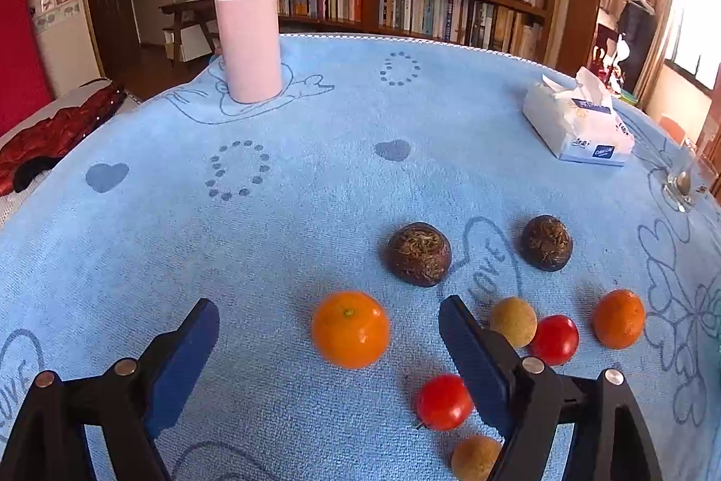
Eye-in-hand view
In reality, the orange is 35 mm wide.
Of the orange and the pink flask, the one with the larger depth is the pink flask.
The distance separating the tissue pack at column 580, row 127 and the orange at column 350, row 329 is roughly 294 mm.
